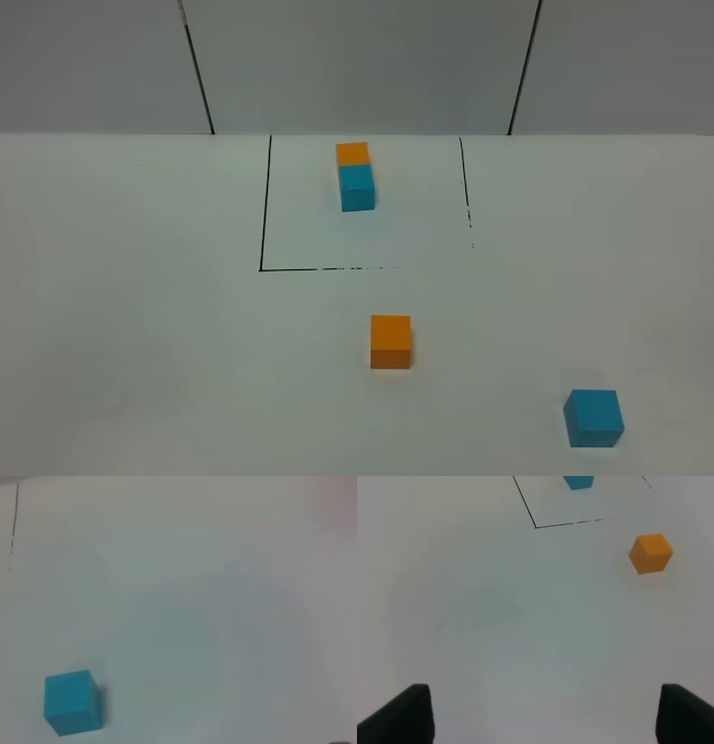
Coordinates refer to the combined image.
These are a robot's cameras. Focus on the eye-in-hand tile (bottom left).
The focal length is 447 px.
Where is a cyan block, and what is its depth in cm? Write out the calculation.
Position in the image: (72, 703)
Opposite edges: (67, 673), (78, 732)
Size in pixels = √((78 − 67)² + (732 − 673)²) = 60 px
True size ≈ 5.6 cm
Depth = focal length × true size / size in pixels = 447 × 5.6 / 60 = 41.7 cm
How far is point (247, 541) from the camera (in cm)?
53.8
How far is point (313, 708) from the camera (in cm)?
39.4
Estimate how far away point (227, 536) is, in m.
0.549
